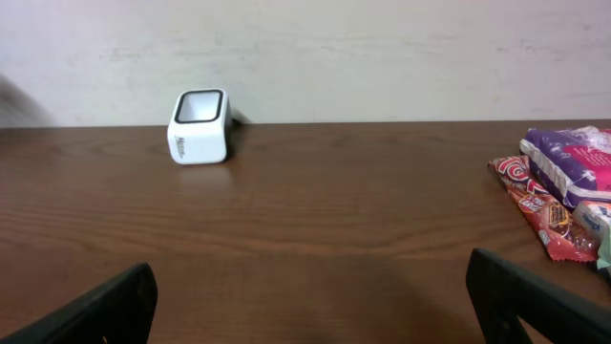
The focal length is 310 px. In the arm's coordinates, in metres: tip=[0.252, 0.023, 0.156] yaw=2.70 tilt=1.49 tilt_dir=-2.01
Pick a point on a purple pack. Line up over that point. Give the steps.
Purple pack: at (569, 153)
Where the gripper would land: below the image
Error right in the image ≈ 0.300 m
Error up in the image ≈ 0.254 m
Image right, in the arm's axes = (cos(yaw), sin(yaw)) = (cos(2.70), sin(2.70)) = (-0.904, 0.427)
Image up, in the arm's axes = (-sin(yaw), cos(yaw)) = (-0.427, -0.904)
Move = error right × image right + error up × image up = 0.300 × (-0.904, 0.427) + 0.254 × (-0.427, -0.904) = (-0.380, -0.102) m
Target = tip + move = (0.252, 0.023) + (-0.380, -0.102) = (-0.128, -0.079) m
Distance to move = √((-0.380)² + (-0.102)²) = 0.393 m
Lined up before the move (within 0.02 m)? 0.393 ≥ 0.02, so no
